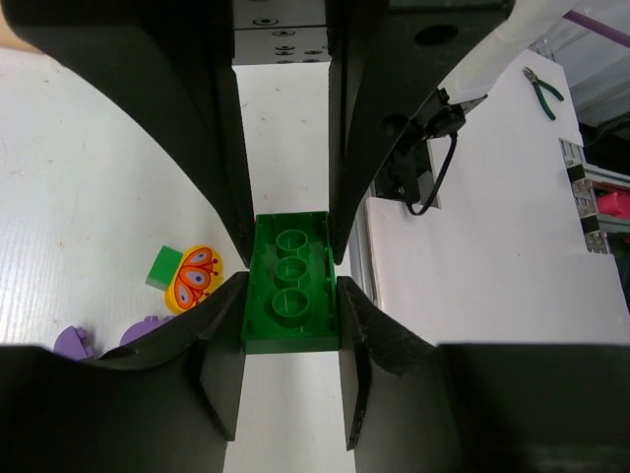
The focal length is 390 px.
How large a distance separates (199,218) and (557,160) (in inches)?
28.33

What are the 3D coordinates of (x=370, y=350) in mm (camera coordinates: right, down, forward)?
(13, 22, 77)

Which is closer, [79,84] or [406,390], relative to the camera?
[406,390]

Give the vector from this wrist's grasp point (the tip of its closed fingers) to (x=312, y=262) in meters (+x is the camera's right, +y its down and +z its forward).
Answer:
(0.007, -0.008, 0.003)

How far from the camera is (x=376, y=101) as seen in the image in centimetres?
9.1

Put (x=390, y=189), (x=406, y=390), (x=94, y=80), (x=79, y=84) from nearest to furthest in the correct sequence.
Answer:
(x=406, y=390) < (x=94, y=80) < (x=79, y=84) < (x=390, y=189)

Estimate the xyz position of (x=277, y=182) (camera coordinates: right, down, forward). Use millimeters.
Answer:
(-35, -66, 449)

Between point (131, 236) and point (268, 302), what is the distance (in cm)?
26.8

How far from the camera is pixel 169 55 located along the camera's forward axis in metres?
0.071

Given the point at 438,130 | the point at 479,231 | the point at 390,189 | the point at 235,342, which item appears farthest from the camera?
the point at 479,231

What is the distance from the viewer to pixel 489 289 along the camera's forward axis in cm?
56.5

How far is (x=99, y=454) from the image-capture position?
0.161 feet

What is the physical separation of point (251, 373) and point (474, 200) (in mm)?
434

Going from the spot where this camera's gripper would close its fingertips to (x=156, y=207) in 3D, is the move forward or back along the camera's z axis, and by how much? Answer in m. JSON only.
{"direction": "forward", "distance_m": 0.228}

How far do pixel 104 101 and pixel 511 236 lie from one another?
1.965 ft

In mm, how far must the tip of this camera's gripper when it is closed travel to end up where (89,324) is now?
258

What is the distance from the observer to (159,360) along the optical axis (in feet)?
0.223

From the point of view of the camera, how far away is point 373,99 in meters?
0.090

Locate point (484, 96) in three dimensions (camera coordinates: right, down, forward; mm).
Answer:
(192, -156, 416)

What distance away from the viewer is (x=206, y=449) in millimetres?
85

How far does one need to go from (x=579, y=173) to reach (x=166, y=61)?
0.898 m

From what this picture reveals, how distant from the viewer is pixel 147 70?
7.4cm

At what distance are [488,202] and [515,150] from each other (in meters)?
0.155

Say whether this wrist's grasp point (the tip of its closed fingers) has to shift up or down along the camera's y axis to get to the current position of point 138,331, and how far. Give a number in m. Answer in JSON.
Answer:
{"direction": "down", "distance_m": 0.058}

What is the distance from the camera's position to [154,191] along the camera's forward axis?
38.1 cm

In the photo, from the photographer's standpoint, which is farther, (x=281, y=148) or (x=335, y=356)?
(x=281, y=148)

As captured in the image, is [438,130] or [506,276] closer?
[438,130]
